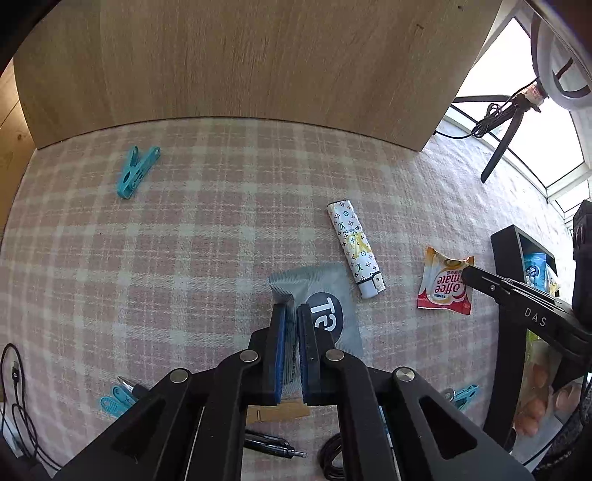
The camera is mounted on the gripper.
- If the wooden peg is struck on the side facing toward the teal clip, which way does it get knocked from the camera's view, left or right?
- Right
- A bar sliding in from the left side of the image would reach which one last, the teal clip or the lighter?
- The lighter
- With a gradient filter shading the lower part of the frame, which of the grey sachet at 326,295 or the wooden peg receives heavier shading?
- The wooden peg
